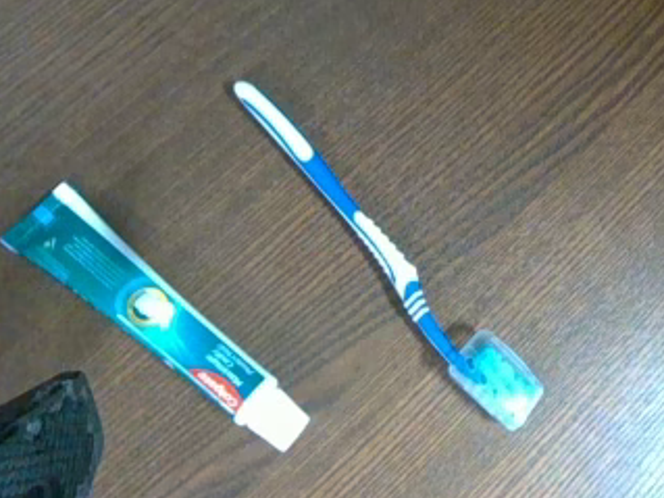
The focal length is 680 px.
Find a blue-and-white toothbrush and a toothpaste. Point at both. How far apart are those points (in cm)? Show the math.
Blue-and-white toothbrush: at (494, 376), depth: about 27.3 cm
Toothpaste: at (63, 236), depth: about 27.9 cm
Gap across the image: about 18.6 cm
Depth gap = 27.9 - 27.3 = 0.6 cm
Distance = sqrt(gap across the image^2 + depth gap^2) = sqrt(18.6^2 + 0.6^2) = 18.6 cm
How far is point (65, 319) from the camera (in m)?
0.28
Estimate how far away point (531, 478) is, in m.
0.28
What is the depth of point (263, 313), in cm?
28.6
